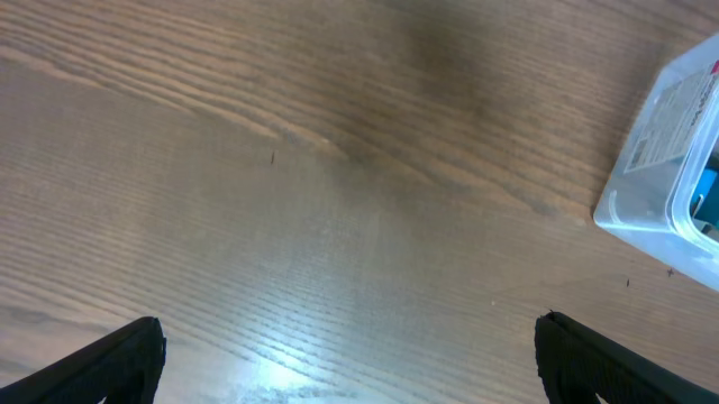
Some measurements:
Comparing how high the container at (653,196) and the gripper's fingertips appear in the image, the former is higher.
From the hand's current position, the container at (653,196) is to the right.
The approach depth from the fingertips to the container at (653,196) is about 0.151 metres.
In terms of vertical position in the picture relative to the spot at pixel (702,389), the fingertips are further up.
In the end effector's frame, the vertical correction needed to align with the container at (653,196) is 0.031 metres down.
